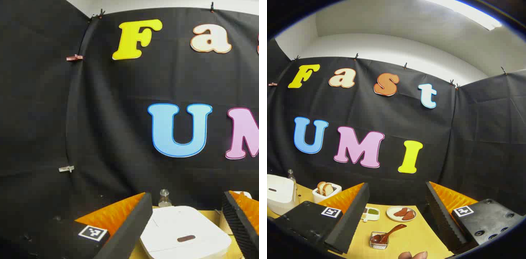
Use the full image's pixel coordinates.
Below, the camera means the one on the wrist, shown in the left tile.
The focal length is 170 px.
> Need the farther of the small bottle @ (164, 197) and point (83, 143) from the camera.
Point (83, 143)
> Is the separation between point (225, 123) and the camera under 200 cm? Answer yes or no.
Yes
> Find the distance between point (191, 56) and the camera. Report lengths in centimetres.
74 cm
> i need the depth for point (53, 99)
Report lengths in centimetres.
87 cm
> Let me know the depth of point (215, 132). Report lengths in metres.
0.69 m
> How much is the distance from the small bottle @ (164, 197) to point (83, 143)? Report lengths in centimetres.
59 cm
